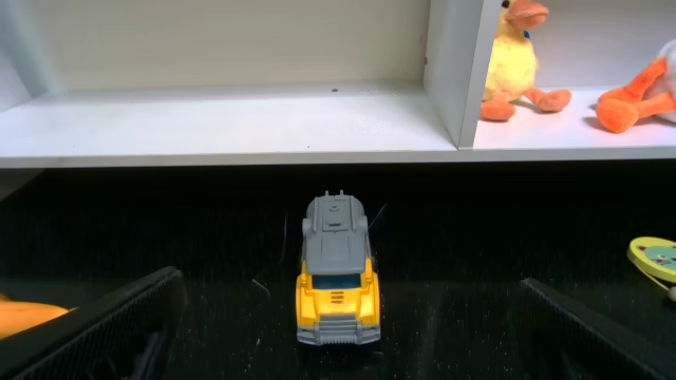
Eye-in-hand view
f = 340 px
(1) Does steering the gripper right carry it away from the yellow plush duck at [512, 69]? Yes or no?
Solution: no
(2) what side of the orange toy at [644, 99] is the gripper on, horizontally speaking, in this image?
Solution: left
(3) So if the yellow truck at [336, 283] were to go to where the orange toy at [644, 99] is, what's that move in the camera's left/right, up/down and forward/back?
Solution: right by 277 millimeters / up by 144 millimeters / forward by 74 millimeters
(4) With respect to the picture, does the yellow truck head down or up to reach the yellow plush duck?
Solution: up
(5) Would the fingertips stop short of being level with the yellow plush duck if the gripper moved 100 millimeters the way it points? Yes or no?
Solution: yes
